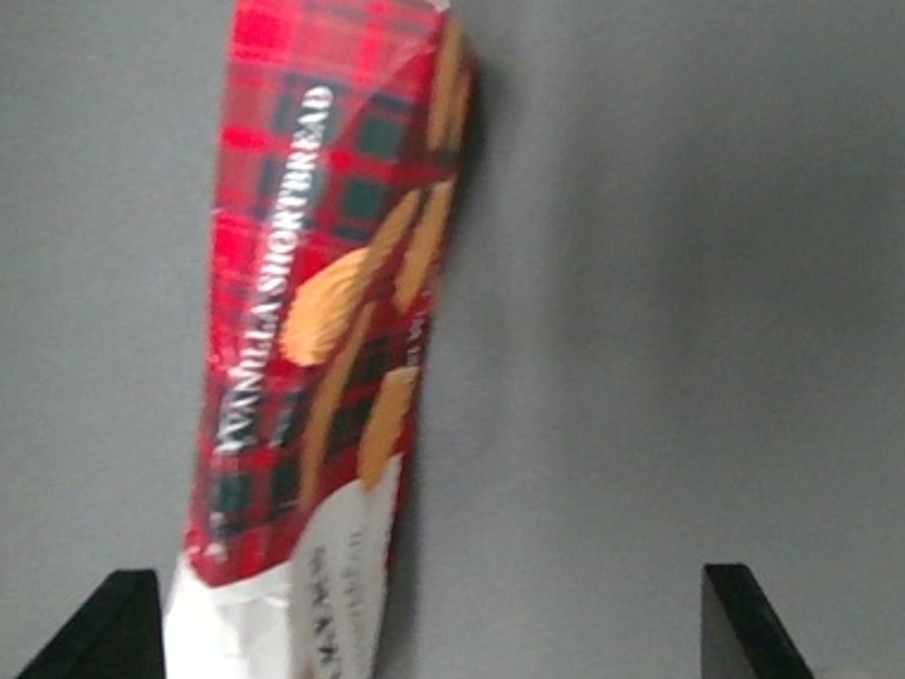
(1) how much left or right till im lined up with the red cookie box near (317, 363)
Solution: 2.4 centimeters to the left
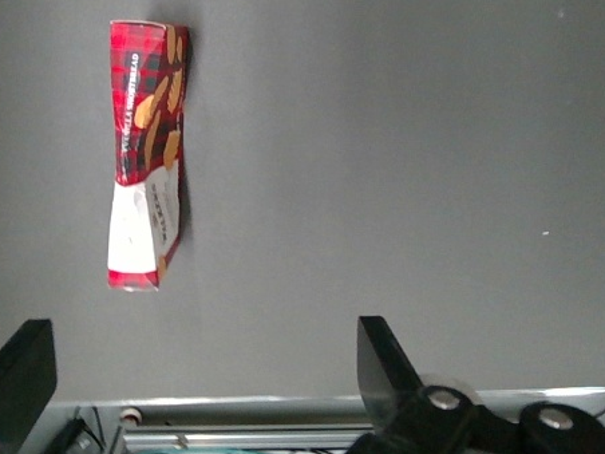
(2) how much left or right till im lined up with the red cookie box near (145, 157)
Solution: 6.2 centimeters to the left
